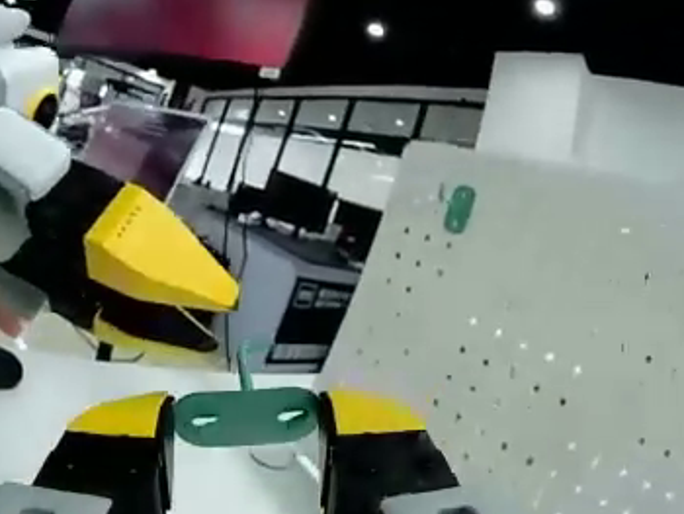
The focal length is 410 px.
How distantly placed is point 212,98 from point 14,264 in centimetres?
636.1

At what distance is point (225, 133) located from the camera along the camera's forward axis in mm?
5375

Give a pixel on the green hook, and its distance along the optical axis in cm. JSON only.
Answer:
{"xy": [245, 415], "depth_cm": 11.6}

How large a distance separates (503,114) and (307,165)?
272.5 centimetres

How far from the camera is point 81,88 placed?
4.466 meters

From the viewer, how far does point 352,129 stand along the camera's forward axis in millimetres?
4612

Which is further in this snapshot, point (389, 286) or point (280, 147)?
point (280, 147)

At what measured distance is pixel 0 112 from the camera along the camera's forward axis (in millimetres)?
87

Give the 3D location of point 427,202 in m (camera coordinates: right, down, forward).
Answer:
(0.083, -0.050, 0.392)

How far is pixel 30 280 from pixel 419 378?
0.325 meters

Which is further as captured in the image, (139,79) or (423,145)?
(139,79)

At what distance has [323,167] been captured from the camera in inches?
185.28

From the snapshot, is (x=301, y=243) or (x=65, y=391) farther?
(x=301, y=243)

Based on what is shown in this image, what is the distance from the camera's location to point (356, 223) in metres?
4.045

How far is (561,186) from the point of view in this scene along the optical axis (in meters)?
0.299

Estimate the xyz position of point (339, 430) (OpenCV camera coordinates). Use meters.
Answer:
(0.001, 0.041, 0.092)

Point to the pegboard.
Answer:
[630, 403]

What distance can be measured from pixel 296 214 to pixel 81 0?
2410mm

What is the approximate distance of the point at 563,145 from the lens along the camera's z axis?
7.423 ft
